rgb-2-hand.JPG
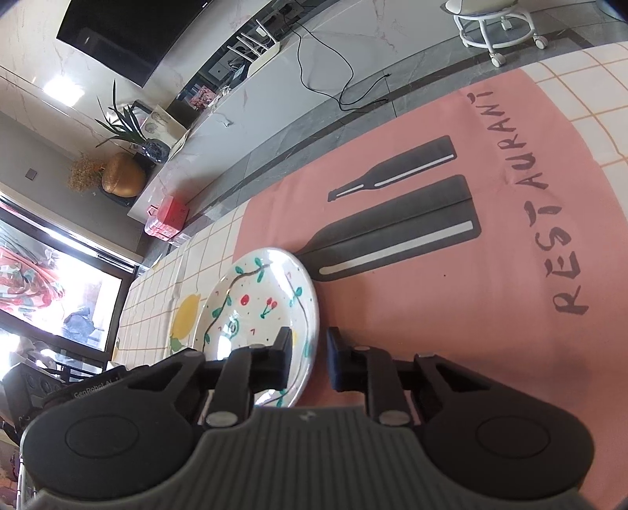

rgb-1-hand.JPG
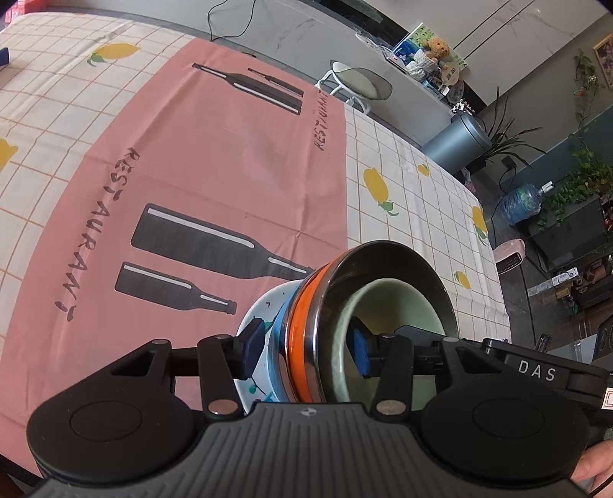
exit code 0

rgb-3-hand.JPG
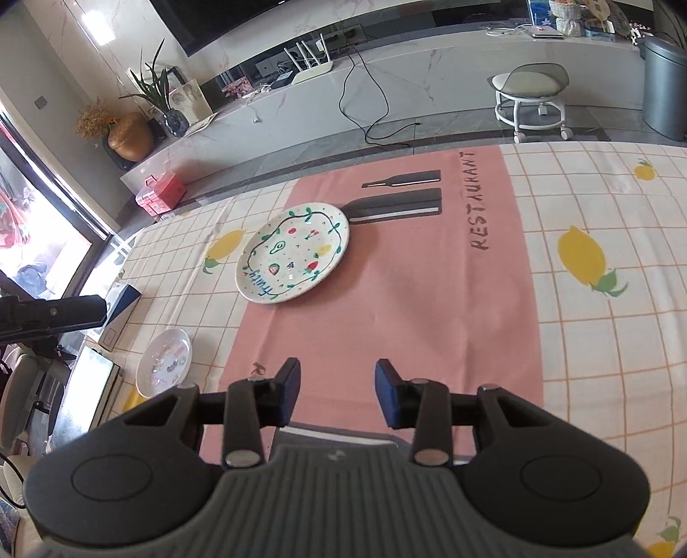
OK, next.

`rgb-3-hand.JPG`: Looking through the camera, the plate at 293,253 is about 35.0 centimetres away.
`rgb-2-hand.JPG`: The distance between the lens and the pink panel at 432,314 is 12.9 centimetres.
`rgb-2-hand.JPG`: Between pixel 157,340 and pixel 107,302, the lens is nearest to pixel 157,340.
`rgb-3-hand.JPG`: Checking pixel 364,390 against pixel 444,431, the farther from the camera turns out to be pixel 364,390.
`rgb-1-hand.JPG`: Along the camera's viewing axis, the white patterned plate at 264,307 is 20.9 centimetres out.
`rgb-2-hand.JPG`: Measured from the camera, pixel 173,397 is 6.2 centimetres away.
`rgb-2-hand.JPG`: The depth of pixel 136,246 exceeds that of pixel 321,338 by 193.5 centimetres.
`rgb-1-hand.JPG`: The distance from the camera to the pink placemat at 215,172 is 25.7 centimetres.
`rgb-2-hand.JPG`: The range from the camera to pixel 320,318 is 17.3 centimetres.
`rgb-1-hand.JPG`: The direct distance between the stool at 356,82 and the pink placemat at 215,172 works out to 104.3 centimetres.
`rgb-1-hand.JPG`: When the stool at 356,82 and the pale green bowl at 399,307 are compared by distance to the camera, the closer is the pale green bowl.
